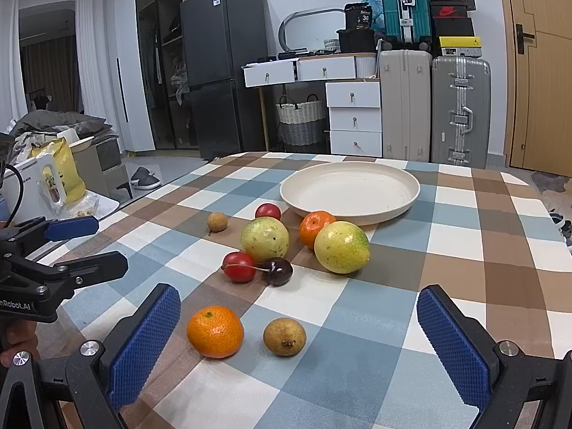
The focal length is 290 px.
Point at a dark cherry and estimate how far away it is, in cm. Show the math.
Position in the image: (278, 271)
Edges: (264, 276), (291, 265)
Span in pixels = √((291 - 264)² + (276 - 265)²) = 29 px
Actual span ≈ 2.6 cm
Depth = focal length × actual span / span in pixels = 290 × 2.6 / 29 = 26.0 cm
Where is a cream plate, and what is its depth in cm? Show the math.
Position in the image: (359, 193)
Edges: (282, 182), (413, 200)
Span in pixels = √((413 - 282)² + (200 - 182)²) = 132 px
Actual span ≈ 19.2 cm
Depth = focal length × actual span / span in pixels = 290 × 19.2 / 132 = 42.2 cm
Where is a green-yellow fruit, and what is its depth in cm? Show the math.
Position in the image: (341, 246)
Edges: (317, 259), (366, 235)
Span in pixels = √((366 - 317)² + (259 - 235)²) = 55 px
Actual span ≈ 4.8 cm
Depth = focal length × actual span / span in pixels = 290 × 4.8 / 55 = 25.3 cm
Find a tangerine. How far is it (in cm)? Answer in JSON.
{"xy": [215, 328], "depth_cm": 17.8}
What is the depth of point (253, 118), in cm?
213.8
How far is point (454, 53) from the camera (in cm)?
131.1
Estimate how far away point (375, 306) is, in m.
0.22
